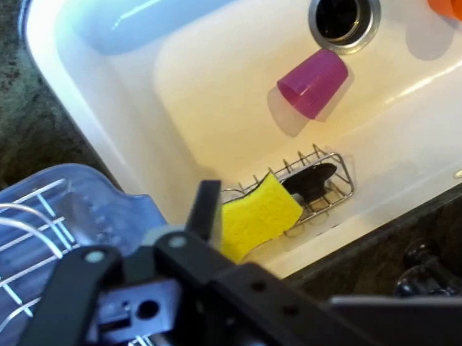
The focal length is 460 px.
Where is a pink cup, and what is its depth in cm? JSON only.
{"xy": [311, 84], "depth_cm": 63.0}
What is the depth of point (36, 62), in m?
0.40
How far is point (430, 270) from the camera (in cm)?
53.3
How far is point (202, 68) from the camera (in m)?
0.63
